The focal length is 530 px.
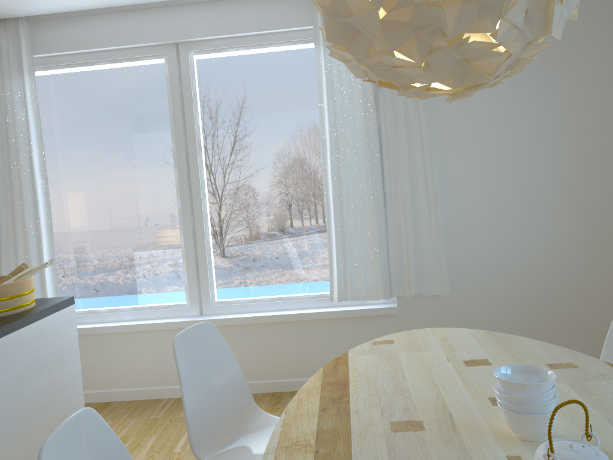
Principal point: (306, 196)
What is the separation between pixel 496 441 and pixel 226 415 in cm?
111

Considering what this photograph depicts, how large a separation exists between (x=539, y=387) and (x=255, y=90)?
2842 millimetres

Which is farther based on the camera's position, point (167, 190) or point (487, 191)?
point (167, 190)

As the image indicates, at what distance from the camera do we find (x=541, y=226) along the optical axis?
3502 millimetres

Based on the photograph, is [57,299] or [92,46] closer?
[57,299]

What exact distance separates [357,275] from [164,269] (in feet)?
4.52

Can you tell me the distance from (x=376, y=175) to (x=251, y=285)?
3.85 ft

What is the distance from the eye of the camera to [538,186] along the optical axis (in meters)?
3.50

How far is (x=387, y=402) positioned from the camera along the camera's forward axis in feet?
5.34

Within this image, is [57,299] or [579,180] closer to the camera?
[57,299]

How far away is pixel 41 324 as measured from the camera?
7.77 ft

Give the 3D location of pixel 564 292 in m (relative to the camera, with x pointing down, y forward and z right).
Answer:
(0.64, 3.51, 1.71)

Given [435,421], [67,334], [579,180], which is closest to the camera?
[435,421]

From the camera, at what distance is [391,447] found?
4.45 feet

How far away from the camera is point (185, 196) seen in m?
3.72

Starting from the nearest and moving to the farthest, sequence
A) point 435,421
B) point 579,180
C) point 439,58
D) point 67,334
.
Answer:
point 439,58
point 435,421
point 67,334
point 579,180

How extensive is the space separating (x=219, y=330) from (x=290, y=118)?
1.55m

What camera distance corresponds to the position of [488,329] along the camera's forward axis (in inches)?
140

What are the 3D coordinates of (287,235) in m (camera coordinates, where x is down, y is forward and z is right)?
(0.27, 3.71, -0.13)

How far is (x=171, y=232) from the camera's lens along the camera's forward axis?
12.4ft

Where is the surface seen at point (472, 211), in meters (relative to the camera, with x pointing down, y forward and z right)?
(0.10, 3.53, 1.11)

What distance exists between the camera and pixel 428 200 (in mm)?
3487

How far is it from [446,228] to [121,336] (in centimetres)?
237
